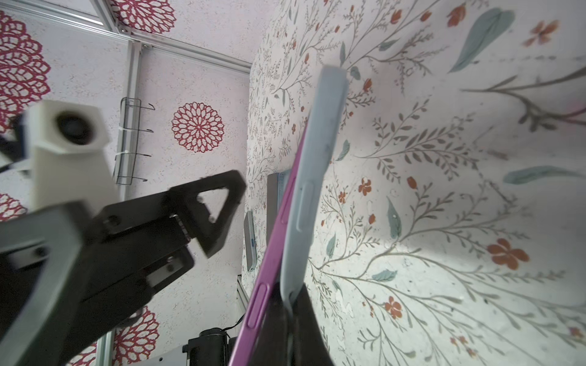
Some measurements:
Prompt: Distance of the spot at pixel [528, 330] relative to the spot at pixel [270, 190], in m? Roughly is fine. Digits only.
Response: 0.37

Prompt: The spot at pixel [270, 190] — depth, in m? Roughly is fine. Digits only.
Response: 0.43

Prompt: Which object lies further away from the lens, the pale blue phone case at [320, 152] or the spot at pixel [353, 23]?
Response: spot at pixel [353, 23]

